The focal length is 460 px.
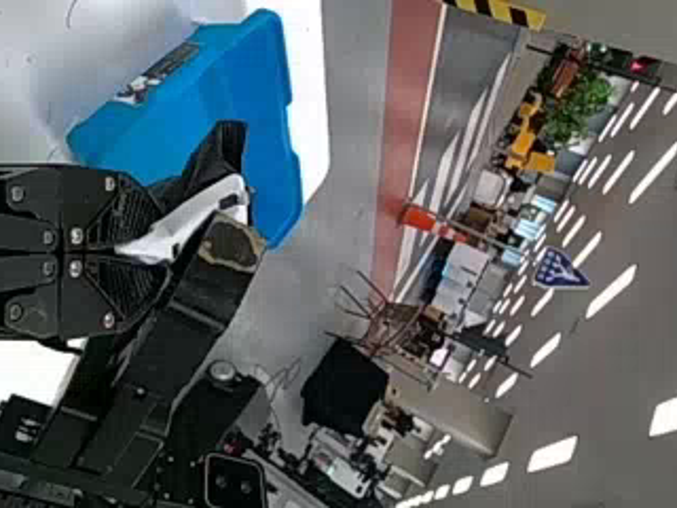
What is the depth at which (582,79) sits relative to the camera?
30.440 feet

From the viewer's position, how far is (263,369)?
345.9 centimetres

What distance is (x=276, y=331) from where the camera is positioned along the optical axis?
11.019 feet

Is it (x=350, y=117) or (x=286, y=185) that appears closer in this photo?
(x=286, y=185)

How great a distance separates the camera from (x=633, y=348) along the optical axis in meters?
4.549

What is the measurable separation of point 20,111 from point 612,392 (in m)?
5.262

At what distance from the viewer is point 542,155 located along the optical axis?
9.291 m

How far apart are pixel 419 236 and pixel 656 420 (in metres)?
3.466

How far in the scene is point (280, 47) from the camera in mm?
441

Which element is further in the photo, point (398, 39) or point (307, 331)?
point (307, 331)

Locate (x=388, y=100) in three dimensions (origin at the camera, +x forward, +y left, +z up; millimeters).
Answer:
(3292, -350, 1097)

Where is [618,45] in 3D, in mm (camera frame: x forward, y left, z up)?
(2147, -1272, 950)

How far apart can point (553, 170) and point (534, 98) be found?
1512 millimetres

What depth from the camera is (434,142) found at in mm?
4935

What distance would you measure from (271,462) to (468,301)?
736.5 cm

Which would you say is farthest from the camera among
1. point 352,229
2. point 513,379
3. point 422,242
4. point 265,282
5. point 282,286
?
point 513,379

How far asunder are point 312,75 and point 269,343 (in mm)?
2887

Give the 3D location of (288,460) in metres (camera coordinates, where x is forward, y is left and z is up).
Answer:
(2.420, 0.267, -1.101)

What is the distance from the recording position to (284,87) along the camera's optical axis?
1.584ft

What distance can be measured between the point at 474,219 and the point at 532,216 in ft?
4.582

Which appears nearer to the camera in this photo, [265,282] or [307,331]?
[265,282]

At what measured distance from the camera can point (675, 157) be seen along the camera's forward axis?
227.59 inches

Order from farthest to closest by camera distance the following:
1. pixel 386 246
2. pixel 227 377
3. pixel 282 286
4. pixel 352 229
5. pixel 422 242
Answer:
pixel 422 242 > pixel 386 246 > pixel 352 229 > pixel 282 286 > pixel 227 377
